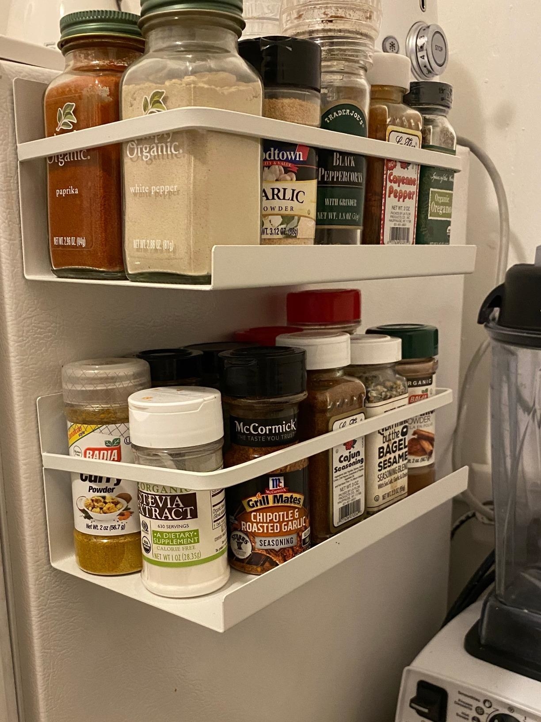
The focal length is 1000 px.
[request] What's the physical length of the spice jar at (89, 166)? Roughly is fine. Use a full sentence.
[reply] At its longest, the spice jar at (89, 166) measures roughly 0.12m.
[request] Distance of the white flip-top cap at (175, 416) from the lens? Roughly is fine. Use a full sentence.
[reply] The white flip-top cap at (175, 416) has a depth from the camera of 0.44m.
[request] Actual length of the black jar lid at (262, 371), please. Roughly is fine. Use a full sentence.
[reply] The longest measurement of the black jar lid at (262, 371) is around 0.04m.
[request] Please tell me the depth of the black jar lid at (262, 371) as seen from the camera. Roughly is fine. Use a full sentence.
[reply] Measured from the camera, the black jar lid at (262, 371) is 0.47m away.
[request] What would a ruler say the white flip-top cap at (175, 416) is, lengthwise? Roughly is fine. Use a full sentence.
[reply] The real-world length of the white flip-top cap at (175, 416) comes to approximately 0.04m.
